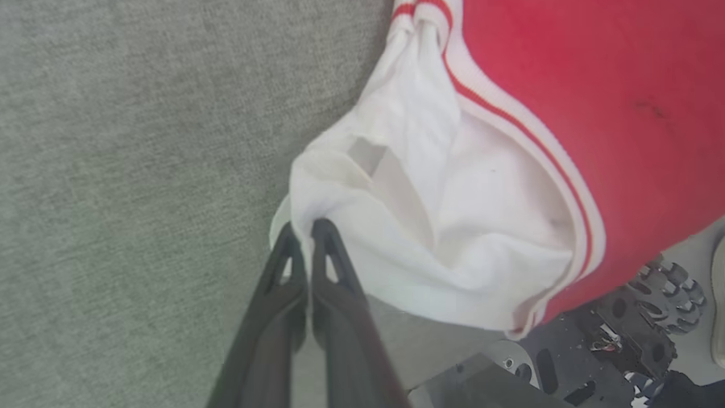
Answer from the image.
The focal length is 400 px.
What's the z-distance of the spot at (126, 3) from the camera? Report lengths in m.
0.103
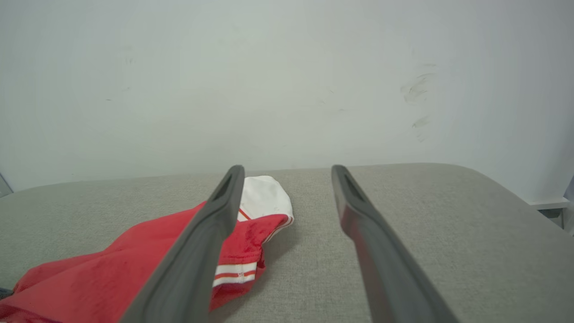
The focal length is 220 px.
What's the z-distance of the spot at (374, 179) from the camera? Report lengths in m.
0.386
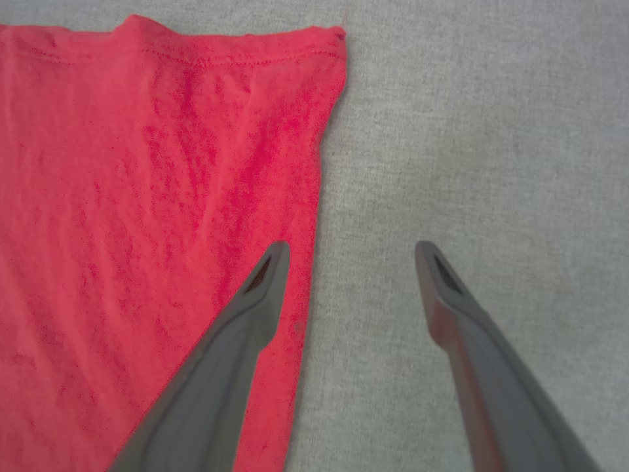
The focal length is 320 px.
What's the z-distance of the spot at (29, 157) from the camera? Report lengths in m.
0.196
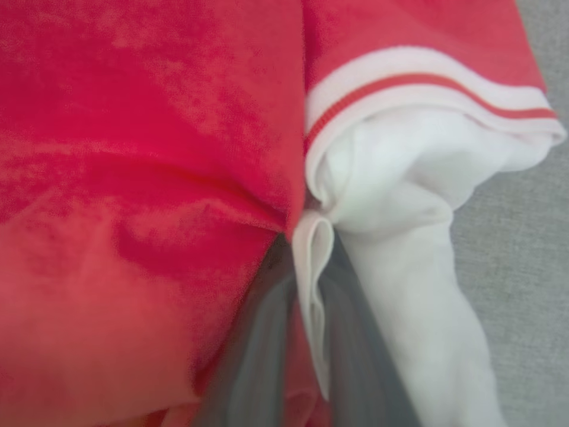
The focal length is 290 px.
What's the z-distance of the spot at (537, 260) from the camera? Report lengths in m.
0.095
